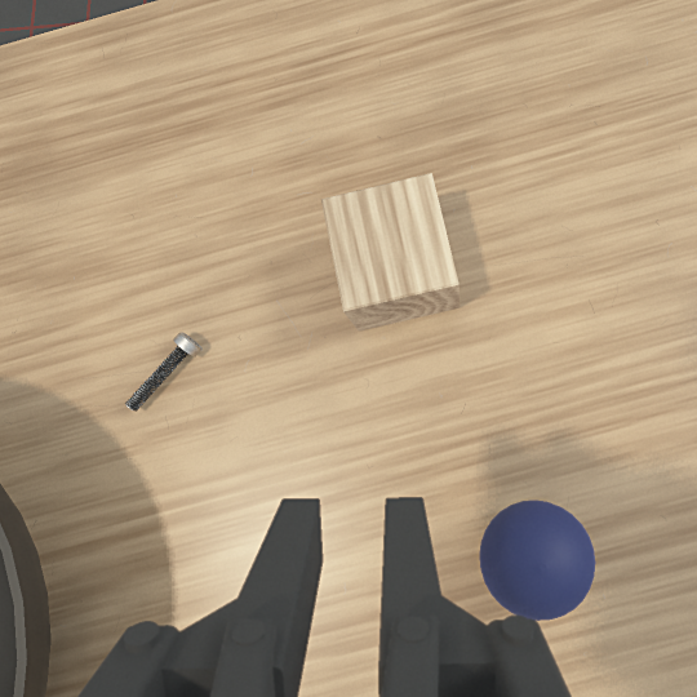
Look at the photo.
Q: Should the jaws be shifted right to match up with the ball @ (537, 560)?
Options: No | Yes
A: Yes
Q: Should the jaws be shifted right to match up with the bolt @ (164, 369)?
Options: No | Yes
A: No
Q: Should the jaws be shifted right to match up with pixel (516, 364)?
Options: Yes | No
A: Yes
